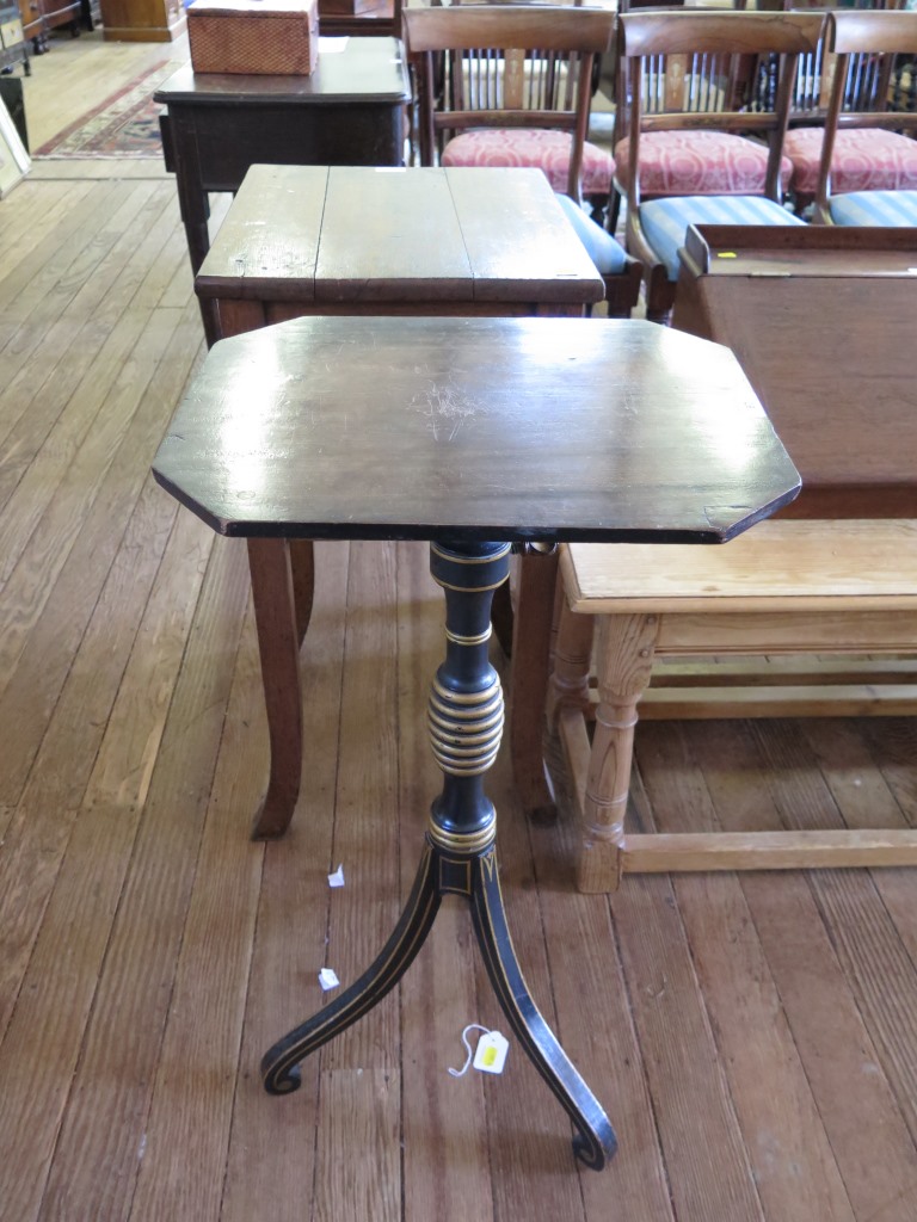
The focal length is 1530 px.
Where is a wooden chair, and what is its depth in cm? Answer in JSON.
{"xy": [751, 117], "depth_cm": 356.4}
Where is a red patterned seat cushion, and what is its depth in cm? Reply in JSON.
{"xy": [699, 164], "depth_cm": 364.7}
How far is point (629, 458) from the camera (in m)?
1.54
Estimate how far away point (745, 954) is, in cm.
211.4
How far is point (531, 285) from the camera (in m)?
2.05
